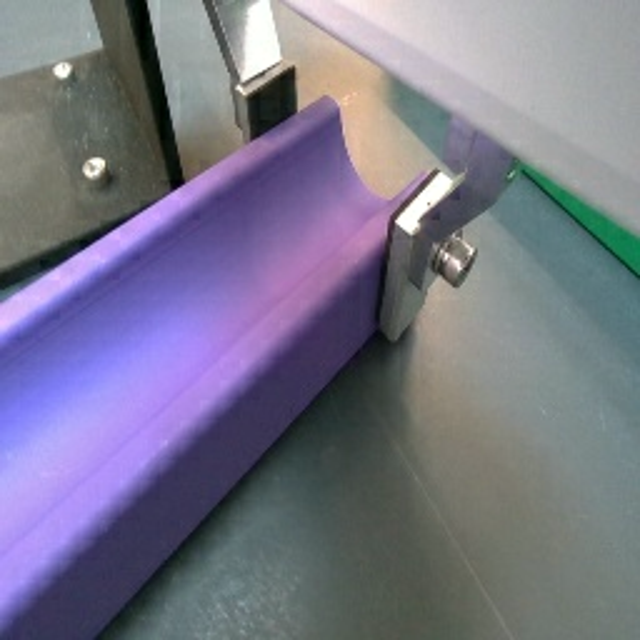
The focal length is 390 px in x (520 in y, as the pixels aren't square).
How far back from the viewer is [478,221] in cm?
17.2

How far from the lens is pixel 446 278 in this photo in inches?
4.71

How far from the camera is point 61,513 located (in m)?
0.083

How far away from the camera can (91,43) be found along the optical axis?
9.70 inches

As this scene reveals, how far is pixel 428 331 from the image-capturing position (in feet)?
0.467

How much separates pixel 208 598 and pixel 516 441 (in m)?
0.097

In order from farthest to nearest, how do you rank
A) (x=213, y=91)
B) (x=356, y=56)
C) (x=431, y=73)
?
(x=356, y=56)
(x=213, y=91)
(x=431, y=73)

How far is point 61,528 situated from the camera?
3.22 inches

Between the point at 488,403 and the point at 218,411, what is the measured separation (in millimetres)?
88

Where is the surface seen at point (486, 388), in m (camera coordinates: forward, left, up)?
(0.131, -0.059, -0.017)

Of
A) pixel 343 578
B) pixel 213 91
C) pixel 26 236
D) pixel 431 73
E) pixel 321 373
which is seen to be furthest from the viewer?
pixel 213 91

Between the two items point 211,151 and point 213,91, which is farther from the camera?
point 213,91

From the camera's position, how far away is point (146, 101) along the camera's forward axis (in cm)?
15.0

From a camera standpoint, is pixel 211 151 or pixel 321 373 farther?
pixel 211 151

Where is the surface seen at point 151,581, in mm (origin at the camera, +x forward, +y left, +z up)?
(102, 43, -52)

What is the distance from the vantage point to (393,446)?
0.121m

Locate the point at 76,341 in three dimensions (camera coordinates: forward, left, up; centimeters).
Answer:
(11.7, 7.2, -0.5)

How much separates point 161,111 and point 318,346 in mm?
92

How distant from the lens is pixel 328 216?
157 mm

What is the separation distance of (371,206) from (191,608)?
0.123 m

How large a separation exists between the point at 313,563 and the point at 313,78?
0.199m

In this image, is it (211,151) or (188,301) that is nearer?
(188,301)

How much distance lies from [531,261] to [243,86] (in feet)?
0.418
